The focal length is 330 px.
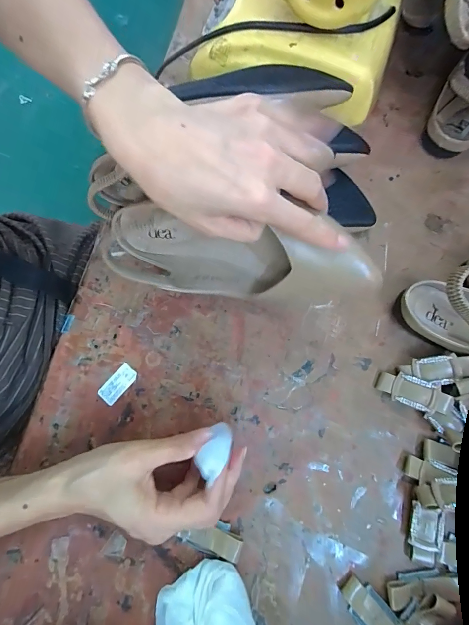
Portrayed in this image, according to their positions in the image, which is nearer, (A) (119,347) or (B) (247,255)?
(B) (247,255)

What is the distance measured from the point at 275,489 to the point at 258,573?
0.073 m

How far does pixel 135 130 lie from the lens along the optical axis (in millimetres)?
190

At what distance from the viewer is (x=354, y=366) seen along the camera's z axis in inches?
13.26

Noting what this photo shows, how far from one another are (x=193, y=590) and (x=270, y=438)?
0.137 meters

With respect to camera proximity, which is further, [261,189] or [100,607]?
[100,607]

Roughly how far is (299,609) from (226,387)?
0.205m

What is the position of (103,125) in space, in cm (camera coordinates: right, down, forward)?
(-8.1, -11.6, 20.1)

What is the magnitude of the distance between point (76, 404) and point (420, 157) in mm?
469

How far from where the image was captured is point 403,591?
289 millimetres

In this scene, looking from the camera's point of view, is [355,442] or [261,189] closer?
[261,189]

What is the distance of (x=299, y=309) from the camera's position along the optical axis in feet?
1.124

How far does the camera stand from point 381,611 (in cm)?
28.6

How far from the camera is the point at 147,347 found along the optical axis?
0.336 metres

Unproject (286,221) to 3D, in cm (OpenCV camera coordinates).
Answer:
(3.2, -5.7, 20.4)

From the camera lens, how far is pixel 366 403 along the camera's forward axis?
0.329 m

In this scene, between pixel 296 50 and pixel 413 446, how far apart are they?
0.401 meters

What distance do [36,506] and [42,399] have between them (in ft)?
0.363

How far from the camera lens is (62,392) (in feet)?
1.065

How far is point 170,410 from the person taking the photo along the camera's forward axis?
1.067 ft

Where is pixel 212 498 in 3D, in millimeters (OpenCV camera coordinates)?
(-16, 135, 236)
